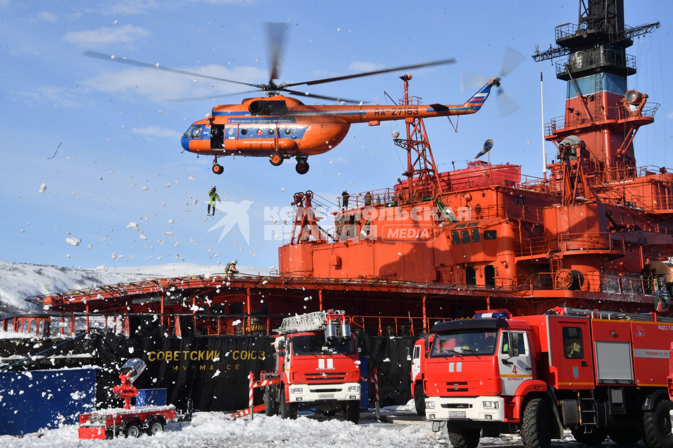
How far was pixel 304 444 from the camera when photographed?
16.7 metres

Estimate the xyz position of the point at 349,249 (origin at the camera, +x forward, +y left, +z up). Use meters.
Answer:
(40.84, -0.74, -1.46)

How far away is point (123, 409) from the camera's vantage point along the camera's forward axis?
725 inches

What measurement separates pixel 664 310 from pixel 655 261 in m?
10.1

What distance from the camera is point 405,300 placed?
119 ft

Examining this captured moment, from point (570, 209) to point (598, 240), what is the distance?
203 centimetres

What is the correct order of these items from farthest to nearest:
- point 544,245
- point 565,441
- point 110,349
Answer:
1. point 544,245
2. point 110,349
3. point 565,441

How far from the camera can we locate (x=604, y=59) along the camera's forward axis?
48.8 metres

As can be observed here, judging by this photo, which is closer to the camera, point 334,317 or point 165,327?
point 334,317

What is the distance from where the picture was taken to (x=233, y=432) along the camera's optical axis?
18.8 m

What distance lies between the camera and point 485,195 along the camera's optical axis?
38.4 metres

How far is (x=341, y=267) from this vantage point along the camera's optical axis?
41.0 metres

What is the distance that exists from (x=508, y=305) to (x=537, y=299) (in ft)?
5.12

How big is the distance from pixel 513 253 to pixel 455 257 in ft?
10.2

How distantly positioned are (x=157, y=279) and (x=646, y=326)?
1977 centimetres

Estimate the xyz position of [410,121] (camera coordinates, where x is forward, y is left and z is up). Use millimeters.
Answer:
(42031, -4331, 5941)

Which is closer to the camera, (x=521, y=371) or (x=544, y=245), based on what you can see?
(x=521, y=371)

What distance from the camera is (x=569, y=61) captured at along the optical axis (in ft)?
166

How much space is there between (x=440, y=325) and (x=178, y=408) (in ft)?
39.8

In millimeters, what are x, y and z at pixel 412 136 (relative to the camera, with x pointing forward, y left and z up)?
(42281, -4418, 5136)

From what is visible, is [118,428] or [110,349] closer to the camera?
[118,428]

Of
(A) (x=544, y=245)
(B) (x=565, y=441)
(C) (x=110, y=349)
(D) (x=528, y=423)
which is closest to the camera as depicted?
(D) (x=528, y=423)

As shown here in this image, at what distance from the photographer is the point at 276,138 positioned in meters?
28.1
